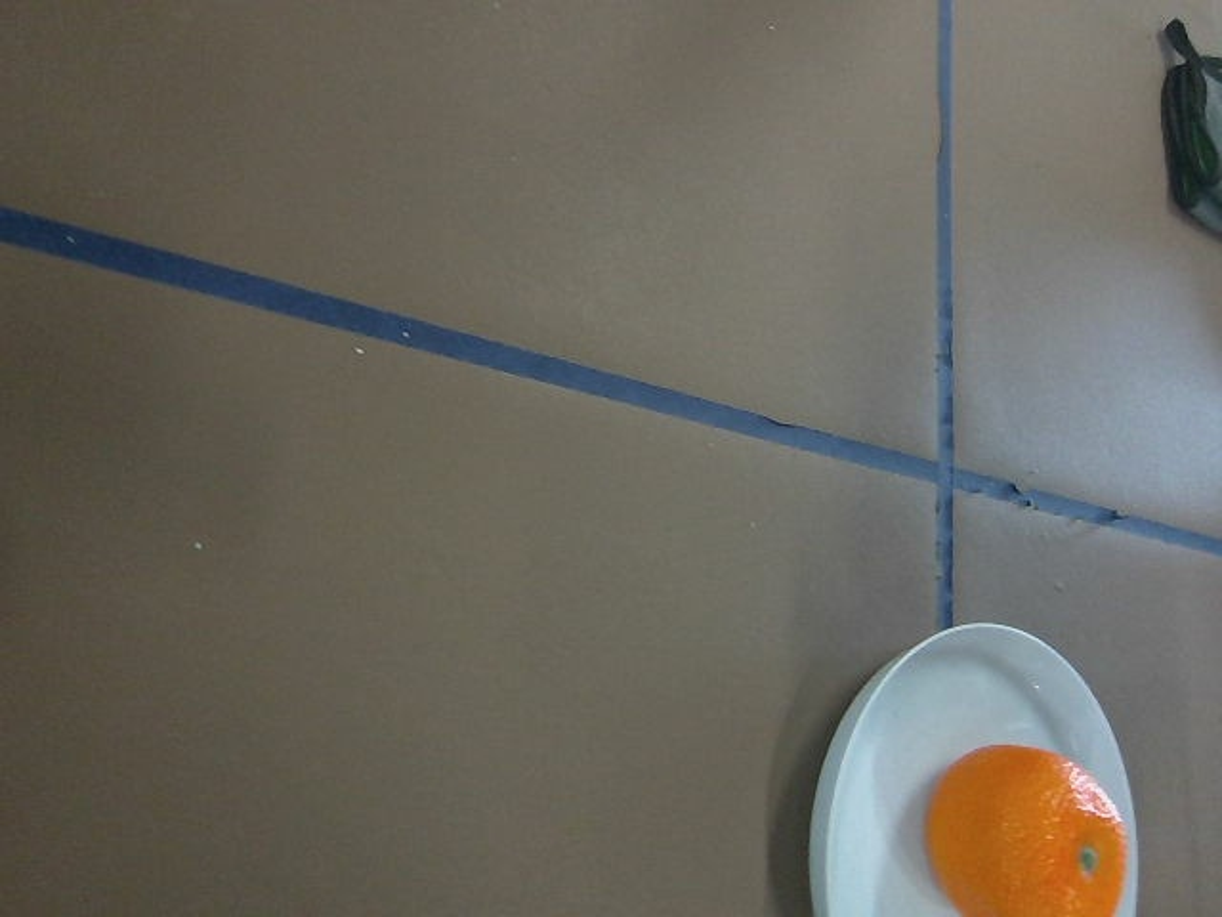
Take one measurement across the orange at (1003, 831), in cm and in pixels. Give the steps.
Physical size ≈ 7.7 cm
Edge pixels: (925, 831), (1123, 831)
Apparent size = 1123 − 925 = 198 px
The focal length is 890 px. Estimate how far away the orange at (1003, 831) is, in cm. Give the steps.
Distance = focal length × physical size / apparent size = 890 × 7.7 / 198 = 34.6 cm
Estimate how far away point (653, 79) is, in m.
0.361
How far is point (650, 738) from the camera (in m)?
0.316
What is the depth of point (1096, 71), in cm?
52.8
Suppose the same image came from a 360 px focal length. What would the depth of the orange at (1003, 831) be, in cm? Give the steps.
Distance = focal length × physical size / apparent size = 360 × 7.7 / 198 = 14.0 cm
